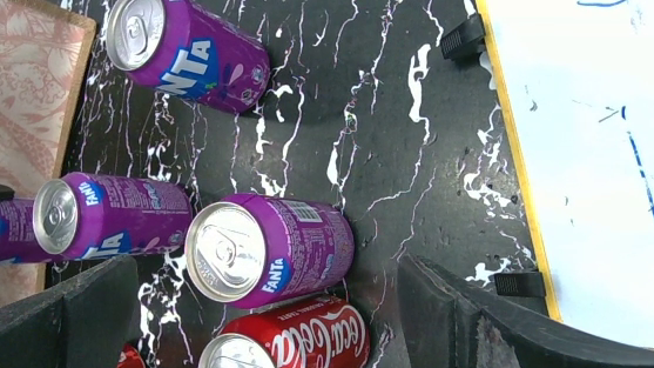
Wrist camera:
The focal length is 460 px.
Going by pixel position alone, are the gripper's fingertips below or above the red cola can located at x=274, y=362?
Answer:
above
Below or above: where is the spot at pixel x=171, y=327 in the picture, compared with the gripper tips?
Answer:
below
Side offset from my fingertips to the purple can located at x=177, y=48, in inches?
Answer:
left by 2.4 inches
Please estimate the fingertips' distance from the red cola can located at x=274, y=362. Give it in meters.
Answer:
approx. 0.101 meters
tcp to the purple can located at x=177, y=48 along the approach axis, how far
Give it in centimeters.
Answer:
approx. 18.0 centimeters
